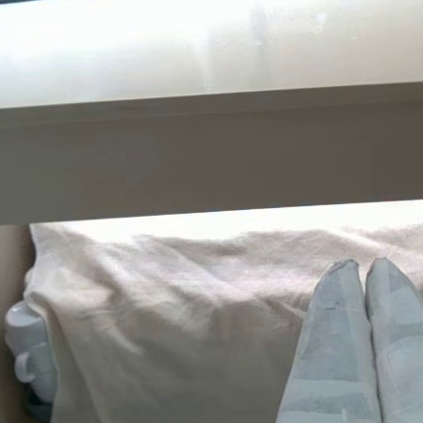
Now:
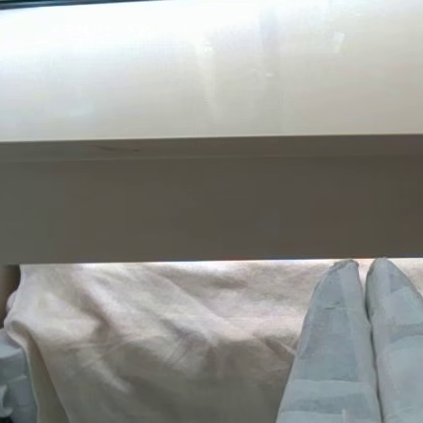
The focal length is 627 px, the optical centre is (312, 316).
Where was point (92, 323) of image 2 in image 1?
[105, 292]
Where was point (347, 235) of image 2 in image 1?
[333, 183]
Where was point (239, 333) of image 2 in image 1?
[241, 295]
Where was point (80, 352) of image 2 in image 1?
[95, 319]
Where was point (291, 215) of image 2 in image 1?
[282, 164]
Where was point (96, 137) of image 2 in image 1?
[109, 99]
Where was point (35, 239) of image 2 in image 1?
[52, 196]
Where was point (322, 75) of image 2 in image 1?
[305, 42]
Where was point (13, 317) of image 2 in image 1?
[32, 289]
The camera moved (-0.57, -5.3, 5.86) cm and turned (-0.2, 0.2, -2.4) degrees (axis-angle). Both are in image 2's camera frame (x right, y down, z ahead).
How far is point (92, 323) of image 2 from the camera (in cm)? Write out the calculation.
Same point in image 1: (105, 292)
Lens distortion: small
With the camera's turn undone = (105, 292) rotated by (0.2, -0.2, 2.4) degrees = (104, 281)
Parallax in y = 281 - 323 = -42 px
Pixels from centre = 281 - 316 = -35 px
Depth = (focal length · move down - pixels from centre · move ahead) / parallax = (627 · (-5.3) - (-35) · 5.86) / (-42) = (-3323.1 - (-205.1)) / (-42) = -3118 / (-42) = 74.2 cm
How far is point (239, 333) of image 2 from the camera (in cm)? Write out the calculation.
Same point in image 1: (241, 295)
Lens distortion: small
With the camera's turn undone = (241, 295) rotated by (0.2, -0.2, 2.4) degrees = (240, 290)
Parallax in y = 290 - 333 = -43 px
Pixels from centre = 290 - 316 = -26 px
Depth = (focal length · move down - pixels from centre · move ahead) / parallax = (627 · (-5.3) - (-26) · 5.86) / (-43) = (-3323.1 - (-152.36)) / (-43) = -3170.74 / (-43) = 73.7 cm
